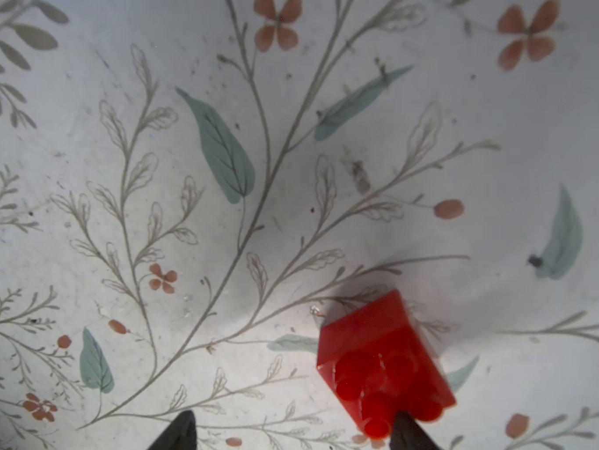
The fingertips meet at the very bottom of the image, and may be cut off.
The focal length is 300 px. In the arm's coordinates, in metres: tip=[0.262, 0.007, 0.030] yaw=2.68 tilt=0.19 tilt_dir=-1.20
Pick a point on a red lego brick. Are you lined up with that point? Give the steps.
Red lego brick: pixel (383, 362)
Going straight down, the gripper lands at: (307, 373)
Error right in the picture ≈ 0.024 m
Error up in the picture ≈ 0.024 m
Picture right, in the arm's axes = (cos(yaw), sin(yaw)) = (cos(2.68), sin(2.68)) = (-0.895, 0.445)
Picture up, in the arm's axes = (-sin(yaw), cos(yaw)) = (-0.445, -0.895)
Move = error right × picture right + error up × picture up = 0.024 × (-0.895, 0.445) + 0.024 × (-0.445, -0.895) = (-0.032, -0.011) m
Target = tip + move = (0.262, 0.007) + (-0.032, -0.011) = (0.230, -0.004) m
Distance to move = √((-0.032)² + (-0.011)²) = 0.034 m
Lined up (within 0.02 m)? 0.034 ≥ 0.02, so no
